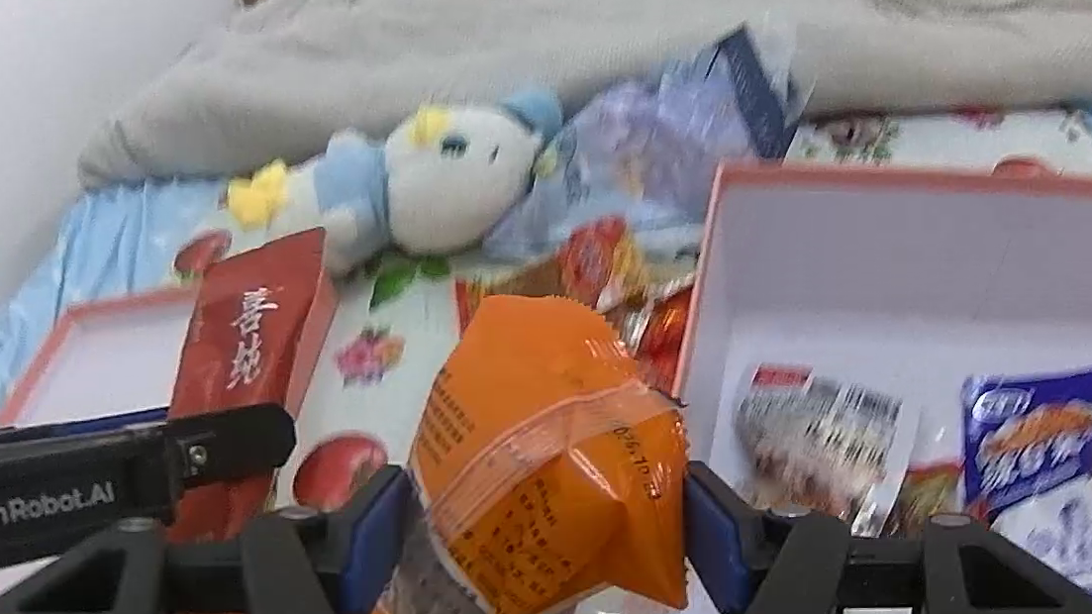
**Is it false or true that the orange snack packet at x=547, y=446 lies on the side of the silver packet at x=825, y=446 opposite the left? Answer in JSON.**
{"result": "false"}

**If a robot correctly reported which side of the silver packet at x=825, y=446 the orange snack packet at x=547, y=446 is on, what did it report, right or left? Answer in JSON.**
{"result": "left"}

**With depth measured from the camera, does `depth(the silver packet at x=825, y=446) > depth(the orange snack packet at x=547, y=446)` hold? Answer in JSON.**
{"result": "yes"}

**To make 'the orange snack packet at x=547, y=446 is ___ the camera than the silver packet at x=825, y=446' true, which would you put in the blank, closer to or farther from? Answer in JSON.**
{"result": "closer to"}

